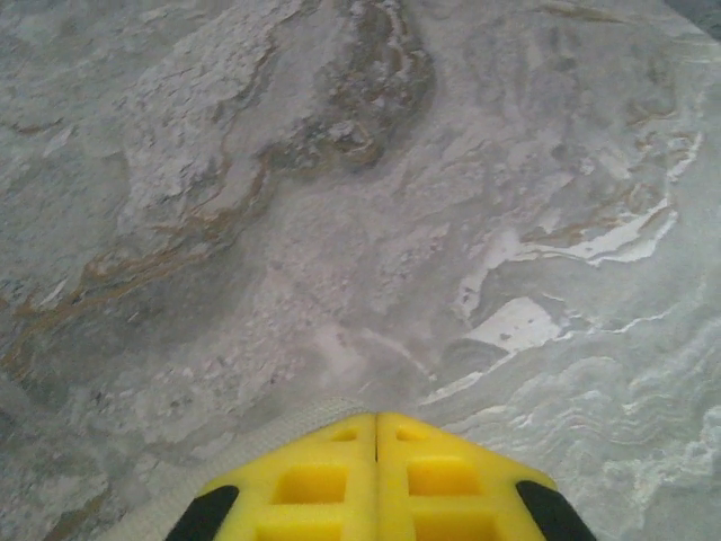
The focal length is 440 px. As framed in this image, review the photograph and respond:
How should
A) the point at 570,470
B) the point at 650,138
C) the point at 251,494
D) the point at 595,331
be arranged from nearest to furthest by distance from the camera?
the point at 251,494 < the point at 570,470 < the point at 595,331 < the point at 650,138

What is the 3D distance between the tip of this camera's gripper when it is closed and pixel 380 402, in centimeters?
5.6

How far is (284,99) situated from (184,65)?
43 mm

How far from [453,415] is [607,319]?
0.077 meters

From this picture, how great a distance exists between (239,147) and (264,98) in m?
0.026

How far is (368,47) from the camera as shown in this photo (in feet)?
0.666

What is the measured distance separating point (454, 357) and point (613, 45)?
19.8 cm

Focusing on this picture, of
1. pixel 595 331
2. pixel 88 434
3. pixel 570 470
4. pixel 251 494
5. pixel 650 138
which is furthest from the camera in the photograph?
pixel 650 138

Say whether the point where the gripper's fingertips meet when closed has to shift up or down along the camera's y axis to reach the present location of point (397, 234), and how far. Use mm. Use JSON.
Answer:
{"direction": "up", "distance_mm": 49}

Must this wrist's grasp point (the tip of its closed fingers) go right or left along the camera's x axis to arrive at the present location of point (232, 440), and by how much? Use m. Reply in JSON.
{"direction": "left", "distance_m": 0.043}

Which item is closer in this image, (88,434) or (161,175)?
(88,434)

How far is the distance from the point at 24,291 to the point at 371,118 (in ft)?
0.465

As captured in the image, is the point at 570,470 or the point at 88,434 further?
the point at 570,470

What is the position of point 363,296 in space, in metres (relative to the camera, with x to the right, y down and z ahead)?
(-0.001, 0.009, 0.160)

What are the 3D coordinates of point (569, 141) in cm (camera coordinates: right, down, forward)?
(9.5, -6.0, 20.4)

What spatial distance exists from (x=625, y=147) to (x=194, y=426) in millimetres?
220

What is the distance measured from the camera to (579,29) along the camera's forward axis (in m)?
0.234

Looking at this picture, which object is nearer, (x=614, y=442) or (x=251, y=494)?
(x=251, y=494)

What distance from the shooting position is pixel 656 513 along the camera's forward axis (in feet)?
0.496

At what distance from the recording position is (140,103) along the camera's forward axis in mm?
172

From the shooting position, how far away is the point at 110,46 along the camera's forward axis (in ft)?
0.587

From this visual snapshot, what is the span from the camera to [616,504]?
0.150m

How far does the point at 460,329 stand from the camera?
0.162 metres

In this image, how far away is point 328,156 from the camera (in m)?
0.178

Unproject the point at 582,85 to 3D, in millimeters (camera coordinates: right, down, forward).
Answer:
(109, -93, 219)

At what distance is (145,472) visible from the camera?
0.129 metres

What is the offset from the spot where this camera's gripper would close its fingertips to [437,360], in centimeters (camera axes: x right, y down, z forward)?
(2.4, -0.3, 6.4)
